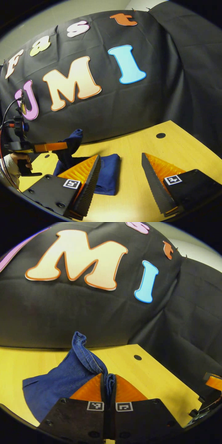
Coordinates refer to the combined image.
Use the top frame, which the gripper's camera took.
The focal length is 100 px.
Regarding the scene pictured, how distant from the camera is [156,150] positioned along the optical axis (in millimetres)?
388

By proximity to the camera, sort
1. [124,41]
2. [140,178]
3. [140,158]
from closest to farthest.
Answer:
[140,178]
[140,158]
[124,41]

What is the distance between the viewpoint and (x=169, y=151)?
0.344 m

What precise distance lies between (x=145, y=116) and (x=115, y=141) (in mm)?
270

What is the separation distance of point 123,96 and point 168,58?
0.467 m

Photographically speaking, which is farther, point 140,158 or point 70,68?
point 70,68

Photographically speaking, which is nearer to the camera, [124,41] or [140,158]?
[140,158]

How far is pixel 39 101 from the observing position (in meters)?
0.570

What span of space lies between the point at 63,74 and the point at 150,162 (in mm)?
688

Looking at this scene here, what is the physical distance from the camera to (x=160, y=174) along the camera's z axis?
0.074 meters

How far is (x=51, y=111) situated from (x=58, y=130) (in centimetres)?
17.1

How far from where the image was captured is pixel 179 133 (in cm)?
42.5

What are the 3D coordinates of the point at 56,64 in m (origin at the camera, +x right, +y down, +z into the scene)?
(-0.401, -0.376, 0.551)

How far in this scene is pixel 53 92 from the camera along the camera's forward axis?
570mm

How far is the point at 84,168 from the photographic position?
0.330ft

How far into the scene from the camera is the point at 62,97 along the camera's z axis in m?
0.578

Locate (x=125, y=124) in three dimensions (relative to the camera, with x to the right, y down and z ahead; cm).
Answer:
(9.2, 9.6, 62.3)
